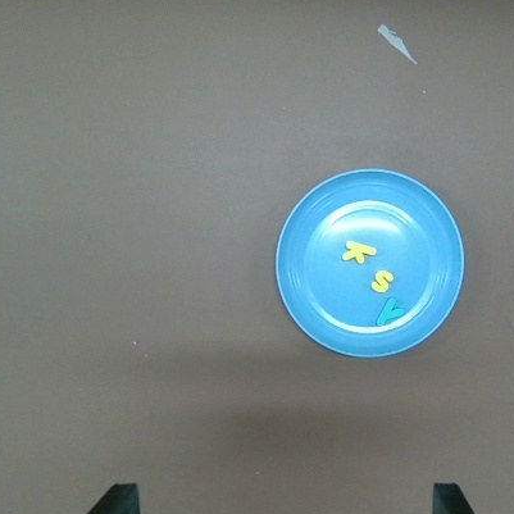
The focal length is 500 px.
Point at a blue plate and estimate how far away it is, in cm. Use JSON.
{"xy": [371, 246], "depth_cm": 53.8}
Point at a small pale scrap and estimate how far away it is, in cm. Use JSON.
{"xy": [396, 41], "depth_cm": 52.2}
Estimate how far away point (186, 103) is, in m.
0.524
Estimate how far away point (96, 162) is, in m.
0.529
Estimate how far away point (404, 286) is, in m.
0.544
